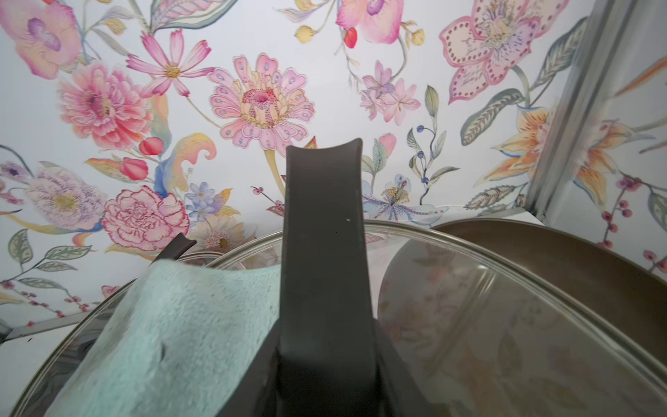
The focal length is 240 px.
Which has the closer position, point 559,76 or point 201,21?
point 201,21

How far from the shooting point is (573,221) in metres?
0.46

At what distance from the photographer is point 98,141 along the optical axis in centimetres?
33.7

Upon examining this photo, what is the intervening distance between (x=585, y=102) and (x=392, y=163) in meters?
0.30

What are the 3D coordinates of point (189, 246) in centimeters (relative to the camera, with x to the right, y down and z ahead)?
(-19.6, 4.7, 31.4)

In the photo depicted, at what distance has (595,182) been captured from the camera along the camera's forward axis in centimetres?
40.5

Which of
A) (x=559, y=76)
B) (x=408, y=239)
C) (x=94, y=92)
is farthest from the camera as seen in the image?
(x=559, y=76)

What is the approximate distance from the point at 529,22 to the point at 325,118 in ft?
1.01

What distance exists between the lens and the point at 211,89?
0.32 meters

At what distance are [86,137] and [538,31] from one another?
26.45 inches

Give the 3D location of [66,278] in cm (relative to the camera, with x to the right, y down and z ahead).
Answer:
(-54.2, 13.2, 46.3)

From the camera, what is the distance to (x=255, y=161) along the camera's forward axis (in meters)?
0.40

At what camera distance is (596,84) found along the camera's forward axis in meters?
0.36

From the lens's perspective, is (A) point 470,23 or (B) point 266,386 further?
(A) point 470,23

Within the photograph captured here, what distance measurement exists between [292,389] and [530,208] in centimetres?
61.6

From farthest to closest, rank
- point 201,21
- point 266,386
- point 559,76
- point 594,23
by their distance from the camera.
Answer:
point 559,76
point 594,23
point 201,21
point 266,386

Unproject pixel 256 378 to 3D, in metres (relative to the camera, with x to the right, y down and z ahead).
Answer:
(-0.022, 0.046, 0.069)

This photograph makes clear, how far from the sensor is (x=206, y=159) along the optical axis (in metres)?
0.38

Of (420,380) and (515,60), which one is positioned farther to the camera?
(515,60)

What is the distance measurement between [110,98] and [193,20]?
0.16 metres

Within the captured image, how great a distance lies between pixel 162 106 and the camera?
325 mm

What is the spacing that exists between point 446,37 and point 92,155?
0.55 metres

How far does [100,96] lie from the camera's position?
1.004 ft
